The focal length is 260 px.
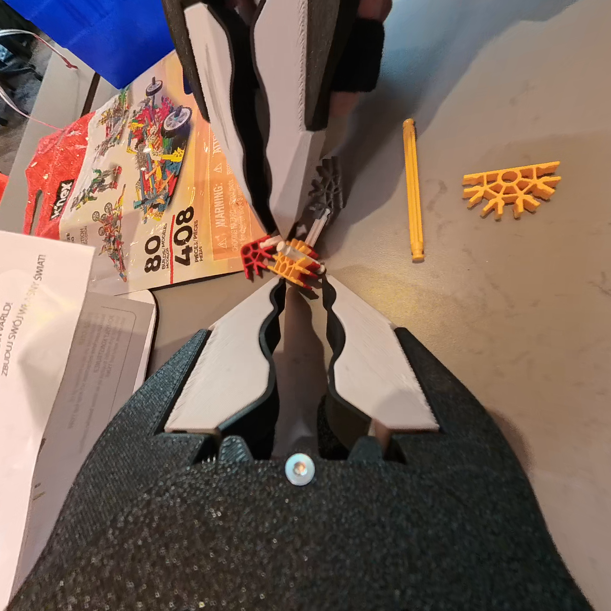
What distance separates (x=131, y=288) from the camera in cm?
21.7

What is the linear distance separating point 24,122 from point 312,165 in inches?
153.98

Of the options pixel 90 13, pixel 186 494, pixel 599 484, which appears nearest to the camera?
pixel 186 494

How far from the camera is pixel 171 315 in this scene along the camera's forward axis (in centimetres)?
19.9

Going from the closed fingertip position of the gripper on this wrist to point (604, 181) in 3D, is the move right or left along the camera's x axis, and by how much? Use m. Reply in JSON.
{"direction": "right", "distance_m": 0.133}

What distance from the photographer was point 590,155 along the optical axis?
0.118 meters

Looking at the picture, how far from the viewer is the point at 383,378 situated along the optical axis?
7.5 cm

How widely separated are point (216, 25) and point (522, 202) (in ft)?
0.512

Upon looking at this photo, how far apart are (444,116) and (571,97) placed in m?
0.055

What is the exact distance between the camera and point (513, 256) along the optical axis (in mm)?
122

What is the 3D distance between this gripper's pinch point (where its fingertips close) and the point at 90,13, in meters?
0.324

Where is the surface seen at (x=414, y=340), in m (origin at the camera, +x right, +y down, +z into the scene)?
(0.038, 0.012, 0.090)

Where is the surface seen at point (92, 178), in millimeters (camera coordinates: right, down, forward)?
(-225, -134, 271)

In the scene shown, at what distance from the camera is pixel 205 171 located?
0.198m

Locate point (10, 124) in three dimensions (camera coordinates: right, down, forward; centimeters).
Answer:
(-292.3, -179.2, 254.4)

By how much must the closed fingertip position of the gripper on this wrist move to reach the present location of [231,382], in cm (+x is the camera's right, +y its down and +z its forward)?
(-2.2, 3.8, -7.8)

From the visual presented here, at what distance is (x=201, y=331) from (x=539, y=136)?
0.184 metres

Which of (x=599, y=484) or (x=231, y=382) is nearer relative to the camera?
(x=231, y=382)

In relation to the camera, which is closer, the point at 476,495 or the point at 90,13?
the point at 476,495

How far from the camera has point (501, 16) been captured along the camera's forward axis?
0.483ft

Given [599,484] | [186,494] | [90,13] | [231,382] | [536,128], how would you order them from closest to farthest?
1. [186,494]
2. [231,382]
3. [599,484]
4. [536,128]
5. [90,13]

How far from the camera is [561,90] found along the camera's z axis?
12.8 centimetres

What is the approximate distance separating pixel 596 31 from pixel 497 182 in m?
0.091

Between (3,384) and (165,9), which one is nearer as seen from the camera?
(3,384)

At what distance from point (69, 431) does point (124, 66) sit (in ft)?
1.194

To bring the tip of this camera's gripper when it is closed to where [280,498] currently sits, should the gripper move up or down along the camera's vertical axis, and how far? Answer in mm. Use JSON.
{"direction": "down", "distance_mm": 51}

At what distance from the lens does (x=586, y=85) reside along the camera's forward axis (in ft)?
0.408
